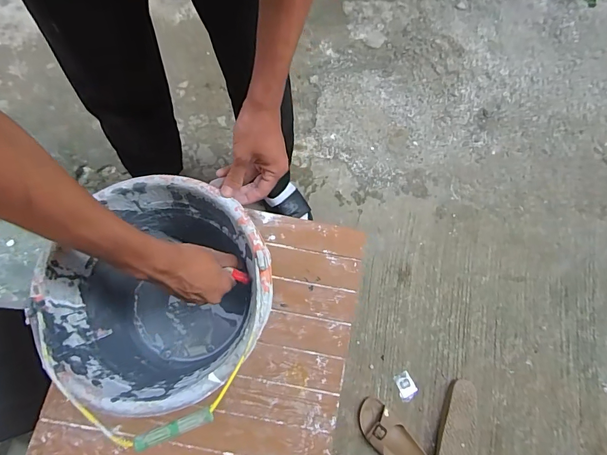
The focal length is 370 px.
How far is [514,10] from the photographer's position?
4.578ft

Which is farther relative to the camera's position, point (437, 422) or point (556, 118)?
point (556, 118)

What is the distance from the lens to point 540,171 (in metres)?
1.211

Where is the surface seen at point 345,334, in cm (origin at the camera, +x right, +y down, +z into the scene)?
(7.2, 18.1, 61.9)

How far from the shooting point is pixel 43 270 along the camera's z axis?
44.9cm

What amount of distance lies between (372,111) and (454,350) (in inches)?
32.10

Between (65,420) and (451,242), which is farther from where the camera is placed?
(451,242)

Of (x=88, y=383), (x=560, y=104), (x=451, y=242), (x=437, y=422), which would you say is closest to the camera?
(x=88, y=383)

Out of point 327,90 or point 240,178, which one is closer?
point 240,178

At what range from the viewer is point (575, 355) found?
1043mm

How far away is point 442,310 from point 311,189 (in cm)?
54.9

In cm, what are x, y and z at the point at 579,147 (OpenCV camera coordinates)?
(96.5, -27.8, 125.7)

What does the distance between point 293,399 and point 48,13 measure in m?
0.674

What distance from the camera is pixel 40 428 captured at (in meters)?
0.571

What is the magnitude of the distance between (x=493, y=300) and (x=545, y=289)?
174 mm

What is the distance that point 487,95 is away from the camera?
4.192 feet

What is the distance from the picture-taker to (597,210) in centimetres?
120.1

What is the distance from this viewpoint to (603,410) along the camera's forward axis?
98.8cm

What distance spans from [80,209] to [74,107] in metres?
1.136

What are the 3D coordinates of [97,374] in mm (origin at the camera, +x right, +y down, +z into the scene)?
(-246, 177, 451)

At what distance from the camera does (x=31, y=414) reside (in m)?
0.634

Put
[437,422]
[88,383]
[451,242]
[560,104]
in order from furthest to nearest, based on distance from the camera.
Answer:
1. [560,104]
2. [451,242]
3. [437,422]
4. [88,383]

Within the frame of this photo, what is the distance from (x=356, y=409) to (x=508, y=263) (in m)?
0.639
